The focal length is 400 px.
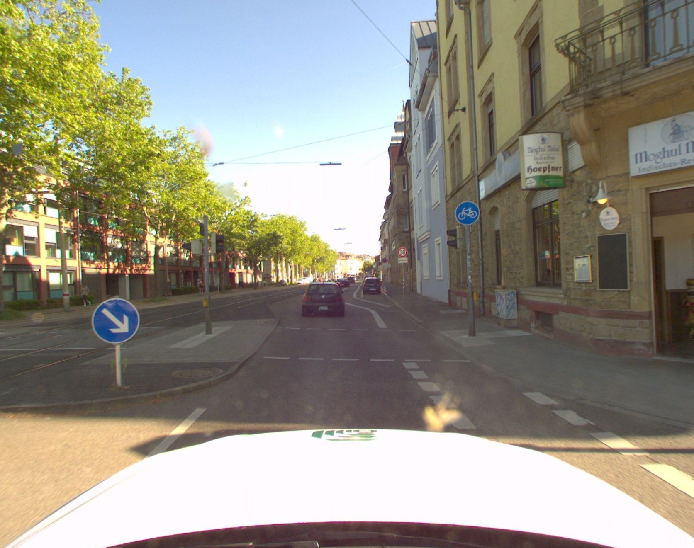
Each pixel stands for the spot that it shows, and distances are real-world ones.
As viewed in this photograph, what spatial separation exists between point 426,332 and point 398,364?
177 inches

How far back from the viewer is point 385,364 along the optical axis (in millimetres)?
7224

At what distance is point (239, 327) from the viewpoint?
12.4m

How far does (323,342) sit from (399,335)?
2273mm

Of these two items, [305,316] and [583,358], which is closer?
[583,358]

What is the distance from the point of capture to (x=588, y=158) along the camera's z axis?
7019 mm

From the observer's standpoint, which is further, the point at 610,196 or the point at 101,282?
the point at 101,282

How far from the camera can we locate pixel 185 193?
3553 cm

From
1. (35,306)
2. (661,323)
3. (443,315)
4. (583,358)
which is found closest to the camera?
(583,358)

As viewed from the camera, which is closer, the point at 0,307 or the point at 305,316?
the point at 305,316

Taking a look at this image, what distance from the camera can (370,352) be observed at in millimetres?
8508

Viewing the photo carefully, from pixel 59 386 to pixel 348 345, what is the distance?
554 centimetres

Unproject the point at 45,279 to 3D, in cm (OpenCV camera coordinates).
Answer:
(-2307, 44, 3024)

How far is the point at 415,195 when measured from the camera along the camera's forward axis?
2890 cm

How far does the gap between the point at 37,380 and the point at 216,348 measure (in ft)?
10.5

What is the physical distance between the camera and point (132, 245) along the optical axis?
42.2 meters

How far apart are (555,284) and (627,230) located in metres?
2.72

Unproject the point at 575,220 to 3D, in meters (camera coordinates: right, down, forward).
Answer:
(4.52, -1.04, 8.08)

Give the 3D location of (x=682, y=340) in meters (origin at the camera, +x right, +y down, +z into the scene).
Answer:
(6.48, 1.28, 7.92)

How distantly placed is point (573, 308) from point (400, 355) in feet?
11.7

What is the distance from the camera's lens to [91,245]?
35820 mm

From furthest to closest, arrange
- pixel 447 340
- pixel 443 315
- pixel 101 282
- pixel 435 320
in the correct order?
pixel 101 282 > pixel 443 315 > pixel 435 320 > pixel 447 340

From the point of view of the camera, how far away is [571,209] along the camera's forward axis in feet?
26.8
